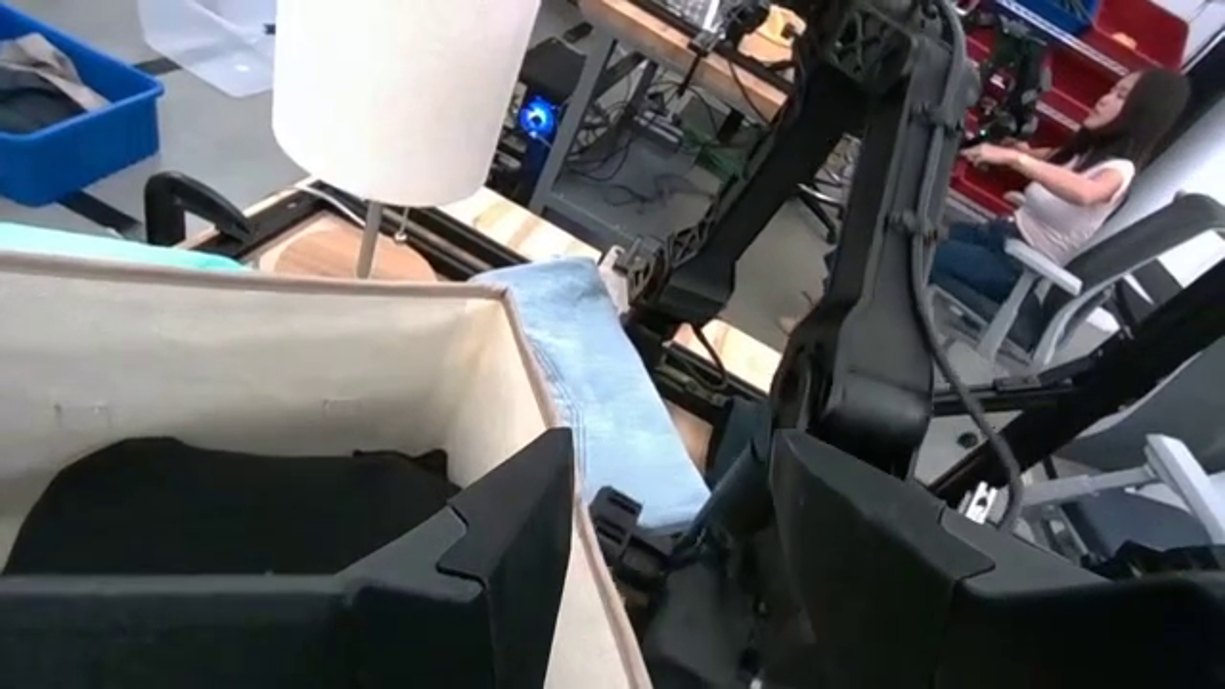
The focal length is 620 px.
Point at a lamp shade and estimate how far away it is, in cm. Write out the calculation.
Pixel: (397, 67)
Endpoints: (274, 103), (508, 103)
Apparent span = 508 − 274 = 234 px
Real span ≈ 15.6 cm
Distance = focal length × real span ÷ apparent span = 620 × 15.6 ÷ 234 = 41.3 cm
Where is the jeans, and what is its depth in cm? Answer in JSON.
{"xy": [971, 261], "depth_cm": 219.9}
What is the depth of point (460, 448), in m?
0.412
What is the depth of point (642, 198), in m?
2.421
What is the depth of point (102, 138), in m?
1.496
